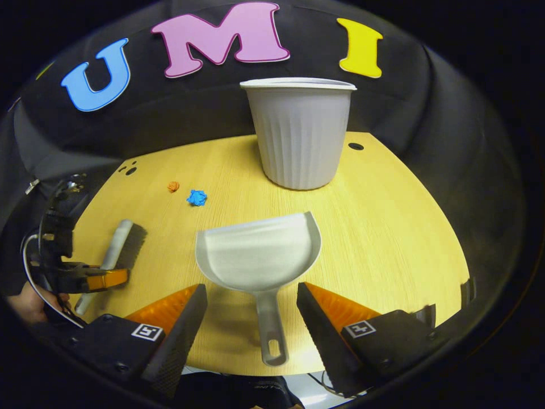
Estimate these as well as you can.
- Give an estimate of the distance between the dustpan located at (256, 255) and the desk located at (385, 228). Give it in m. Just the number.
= 0.249
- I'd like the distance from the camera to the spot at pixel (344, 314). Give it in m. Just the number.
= 0.088
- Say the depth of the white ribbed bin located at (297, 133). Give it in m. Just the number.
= 0.278
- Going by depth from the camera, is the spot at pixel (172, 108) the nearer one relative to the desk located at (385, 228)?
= no
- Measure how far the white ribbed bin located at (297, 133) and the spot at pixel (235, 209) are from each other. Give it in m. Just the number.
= 0.203
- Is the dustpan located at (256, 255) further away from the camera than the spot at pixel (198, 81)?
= no
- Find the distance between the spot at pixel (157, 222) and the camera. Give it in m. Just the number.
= 0.339
